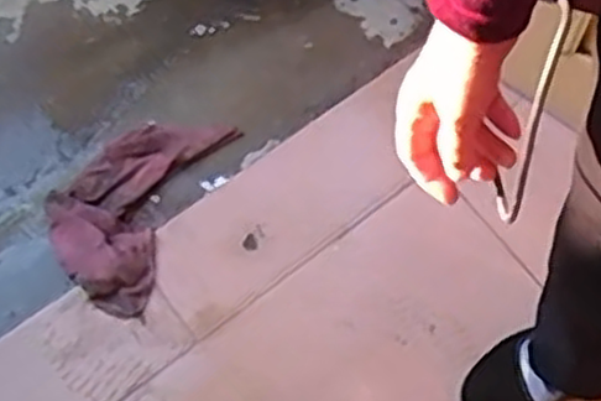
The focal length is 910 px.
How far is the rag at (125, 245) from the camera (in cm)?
116.3
